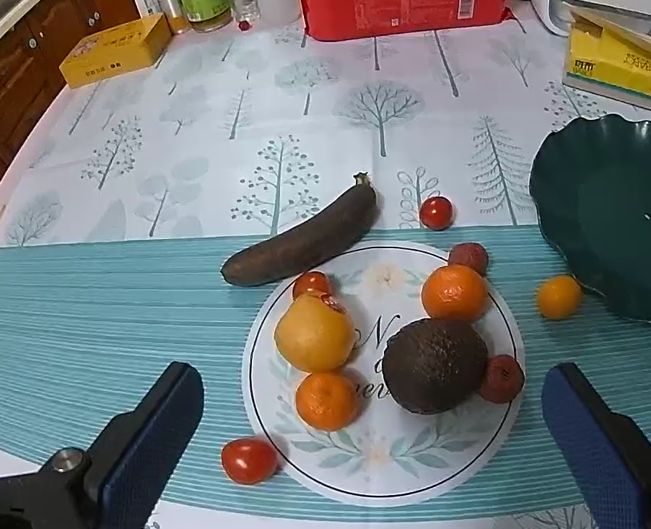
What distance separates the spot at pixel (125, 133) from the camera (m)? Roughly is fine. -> Approx. 0.51 m
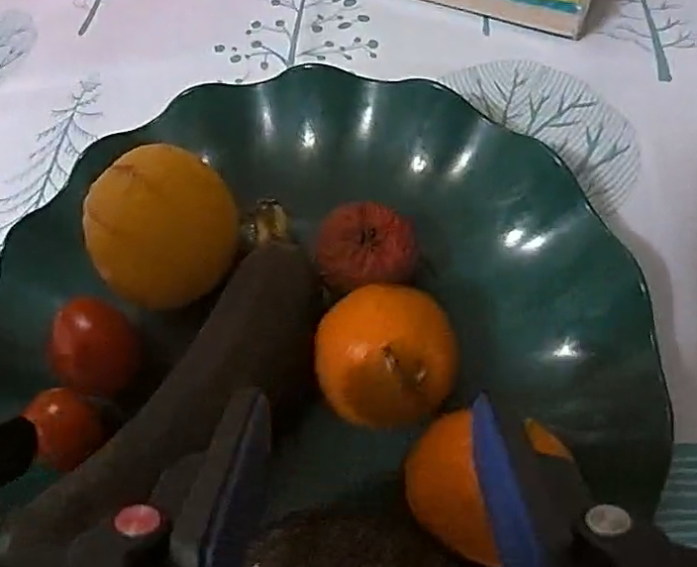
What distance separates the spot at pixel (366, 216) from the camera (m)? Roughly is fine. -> Approx. 0.18 m
